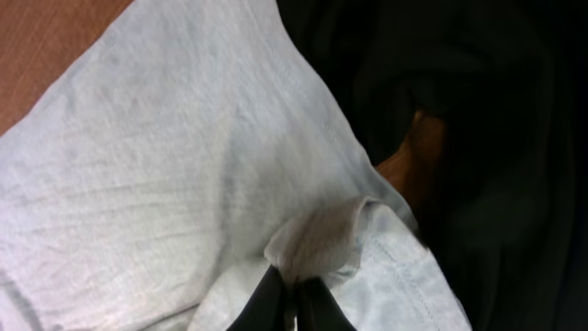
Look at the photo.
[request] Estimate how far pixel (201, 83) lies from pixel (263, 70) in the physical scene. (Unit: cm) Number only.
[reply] 4.8
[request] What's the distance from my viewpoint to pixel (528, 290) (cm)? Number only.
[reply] 15.4
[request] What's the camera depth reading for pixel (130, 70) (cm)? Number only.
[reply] 22.4
